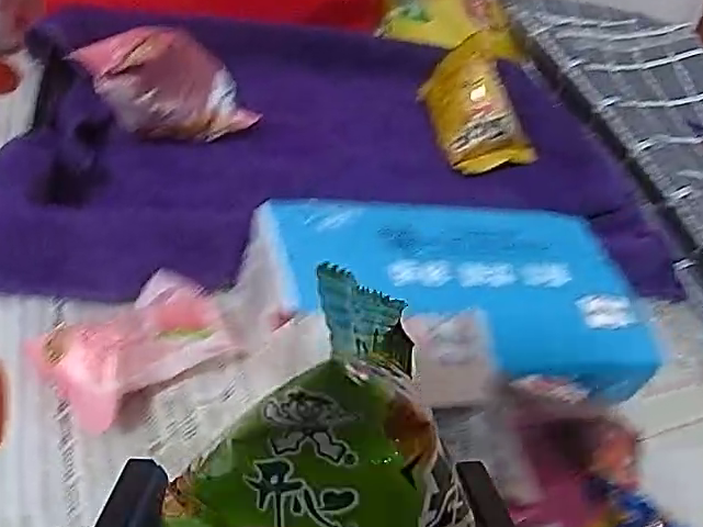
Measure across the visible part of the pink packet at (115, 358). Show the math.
Physical size ≈ 6.6 cm
Endpoints: (59, 389), (218, 304)
Size in the image = sqrt((218 - 59)^2 + (389 - 304)^2) = 180 px
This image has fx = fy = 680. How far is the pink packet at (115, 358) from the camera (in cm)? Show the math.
Depth = focal length * physical size / size in the image = 680 * 6.6 / 180 = 24.9 cm
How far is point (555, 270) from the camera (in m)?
0.26
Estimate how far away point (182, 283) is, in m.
0.26
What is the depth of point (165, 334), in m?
0.24
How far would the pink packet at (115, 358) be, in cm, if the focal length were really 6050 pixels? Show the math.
Depth = focal length * physical size / size in the image = 6050 * 6.6 / 180 = 221.8 cm
